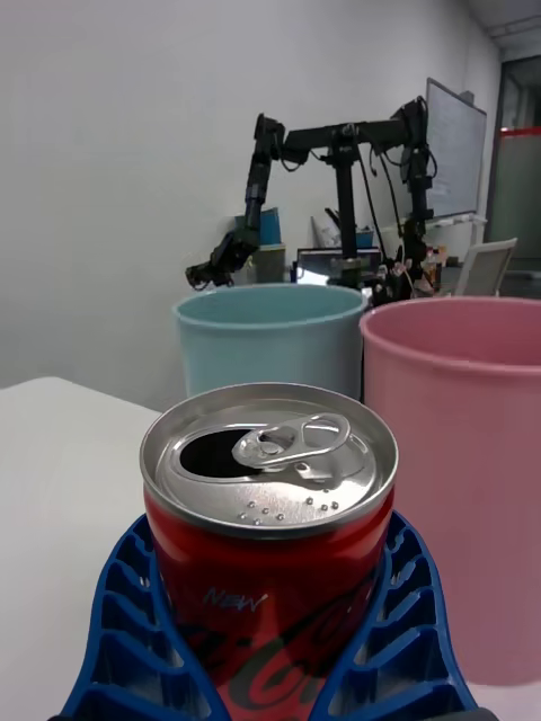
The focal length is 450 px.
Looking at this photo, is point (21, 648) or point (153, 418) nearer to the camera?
point (21, 648)

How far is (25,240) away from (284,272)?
1.090 metres

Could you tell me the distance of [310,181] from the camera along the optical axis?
247.9 cm

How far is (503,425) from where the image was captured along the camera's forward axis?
0.716 feet

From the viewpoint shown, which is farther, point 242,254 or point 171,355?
point 171,355

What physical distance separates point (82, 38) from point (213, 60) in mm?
592

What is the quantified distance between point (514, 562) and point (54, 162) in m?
1.517

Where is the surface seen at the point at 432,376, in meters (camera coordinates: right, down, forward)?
(0.086, 0.007, 0.229)

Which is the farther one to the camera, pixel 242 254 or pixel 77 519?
pixel 242 254

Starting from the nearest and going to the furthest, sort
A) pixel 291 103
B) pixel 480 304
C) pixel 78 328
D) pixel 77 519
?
1. pixel 480 304
2. pixel 77 519
3. pixel 78 328
4. pixel 291 103

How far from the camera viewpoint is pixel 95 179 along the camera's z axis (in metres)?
1.443

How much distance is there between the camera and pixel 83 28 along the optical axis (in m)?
1.335

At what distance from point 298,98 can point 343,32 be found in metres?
0.650

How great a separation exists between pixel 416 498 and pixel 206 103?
75.29 inches

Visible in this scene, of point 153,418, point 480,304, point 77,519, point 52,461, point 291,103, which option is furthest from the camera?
point 291,103

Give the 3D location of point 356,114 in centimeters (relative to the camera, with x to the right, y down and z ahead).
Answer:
(57.3, -157.5, 276.6)

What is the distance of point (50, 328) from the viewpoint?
1403 millimetres

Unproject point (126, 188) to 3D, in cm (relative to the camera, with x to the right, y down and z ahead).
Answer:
(-48.6, -61.4, 154.2)

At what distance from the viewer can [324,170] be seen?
2.566 m

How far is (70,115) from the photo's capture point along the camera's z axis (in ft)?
4.399

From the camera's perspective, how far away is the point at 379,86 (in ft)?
9.716

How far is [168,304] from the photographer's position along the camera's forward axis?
1.791m

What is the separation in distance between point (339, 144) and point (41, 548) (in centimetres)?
79.4
